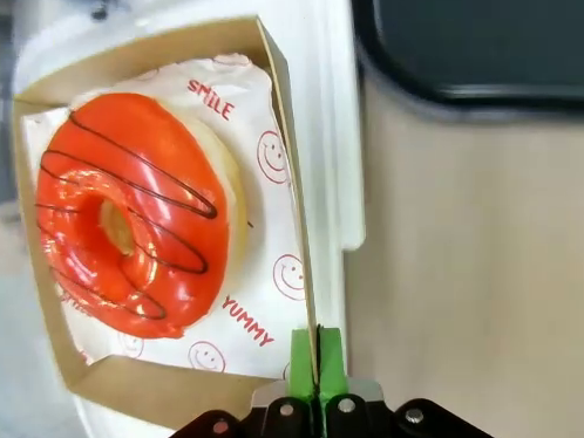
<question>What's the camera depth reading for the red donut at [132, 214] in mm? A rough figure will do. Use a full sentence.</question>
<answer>Along the camera's viewing axis, the red donut at [132, 214] is 125 mm out.</answer>
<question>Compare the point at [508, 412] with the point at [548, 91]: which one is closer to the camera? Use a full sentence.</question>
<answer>Looking at the point at [508, 412] and the point at [548, 91], what sits nearer the lens is the point at [548, 91].</answer>
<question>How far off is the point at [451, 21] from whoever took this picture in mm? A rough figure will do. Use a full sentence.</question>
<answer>In camera coordinates, the point at [451, 21] has a depth of 204 mm.</answer>
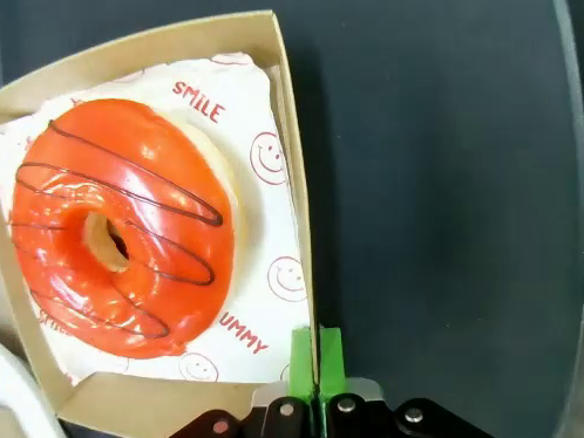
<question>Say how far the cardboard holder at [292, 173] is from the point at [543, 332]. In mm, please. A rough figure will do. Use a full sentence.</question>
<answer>The direct distance between the cardboard holder at [292, 173] and the point at [543, 332] works out to 113 mm.</answer>
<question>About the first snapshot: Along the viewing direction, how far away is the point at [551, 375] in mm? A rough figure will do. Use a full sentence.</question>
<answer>From where the picture was taken, the point at [551, 375] is about 218 mm away.</answer>
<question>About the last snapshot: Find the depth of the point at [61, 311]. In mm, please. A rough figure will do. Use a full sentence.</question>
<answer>The distance from the camera to the point at [61, 311] is 135 mm.</answer>
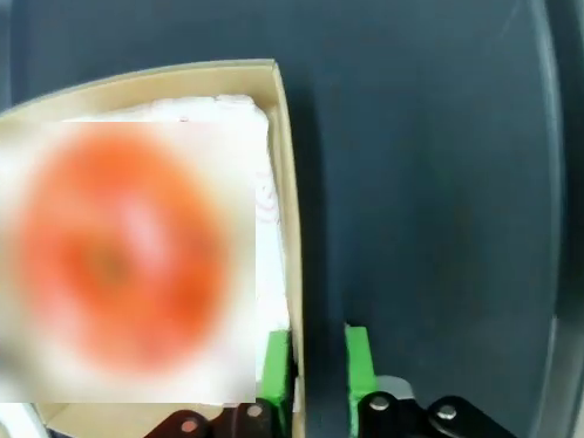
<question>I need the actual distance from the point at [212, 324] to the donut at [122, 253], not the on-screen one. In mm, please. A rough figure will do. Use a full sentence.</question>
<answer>The point at [212, 324] and the donut at [122, 253] are 38 mm apart.</answer>
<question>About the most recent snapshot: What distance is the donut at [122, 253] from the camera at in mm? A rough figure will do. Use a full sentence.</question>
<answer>The camera sees the donut at [122, 253] at a depth of 134 mm.</answer>
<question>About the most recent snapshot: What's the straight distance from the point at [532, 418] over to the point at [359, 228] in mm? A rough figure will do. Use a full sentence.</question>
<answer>The segment joining the point at [532, 418] and the point at [359, 228] has a length of 117 mm.</answer>
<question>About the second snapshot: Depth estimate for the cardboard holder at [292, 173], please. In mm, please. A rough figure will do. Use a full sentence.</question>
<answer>The estimated depth of the cardboard holder at [292, 173] from the camera is 125 mm.</answer>
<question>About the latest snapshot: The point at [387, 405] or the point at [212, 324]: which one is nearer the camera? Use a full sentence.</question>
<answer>Comparing how far the point at [387, 405] and the point at [212, 324] are from the camera, the nearer is the point at [387, 405].</answer>
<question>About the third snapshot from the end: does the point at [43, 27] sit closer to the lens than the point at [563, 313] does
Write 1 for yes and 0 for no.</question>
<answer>0</answer>
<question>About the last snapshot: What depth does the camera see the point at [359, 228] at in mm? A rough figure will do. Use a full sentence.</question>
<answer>Seen from the camera, the point at [359, 228] lies at a depth of 155 mm.</answer>
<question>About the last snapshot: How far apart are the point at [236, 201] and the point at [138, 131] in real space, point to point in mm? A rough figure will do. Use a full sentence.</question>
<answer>The direct distance between the point at [236, 201] and the point at [138, 131] works out to 40 mm.</answer>
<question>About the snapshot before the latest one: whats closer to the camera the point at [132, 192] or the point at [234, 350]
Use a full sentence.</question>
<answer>The point at [132, 192] and the point at [234, 350] differ in depth, and the closer of them is the point at [132, 192].</answer>
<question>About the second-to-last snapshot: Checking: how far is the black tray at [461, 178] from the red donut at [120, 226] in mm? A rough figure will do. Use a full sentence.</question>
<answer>Going straight from the black tray at [461, 178] to the red donut at [120, 226] covers 112 mm.</answer>
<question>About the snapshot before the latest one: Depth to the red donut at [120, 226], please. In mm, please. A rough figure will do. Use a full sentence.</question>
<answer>The image puts the red donut at [120, 226] at a depth of 122 mm.</answer>
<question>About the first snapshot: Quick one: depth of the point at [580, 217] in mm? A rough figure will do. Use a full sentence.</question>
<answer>From where the picture was taken, the point at [580, 217] is about 198 mm away.</answer>
